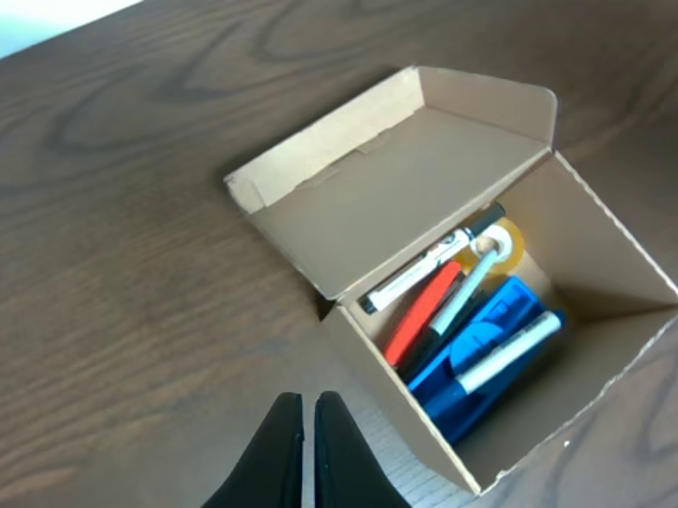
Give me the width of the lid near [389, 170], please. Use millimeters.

Approximately 211 millimeters.

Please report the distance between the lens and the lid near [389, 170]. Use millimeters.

Approximately 359 millimeters.

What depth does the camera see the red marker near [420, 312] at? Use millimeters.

Approximately 357 millimeters.

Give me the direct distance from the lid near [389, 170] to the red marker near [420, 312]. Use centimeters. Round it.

Approximately 11 centimeters.

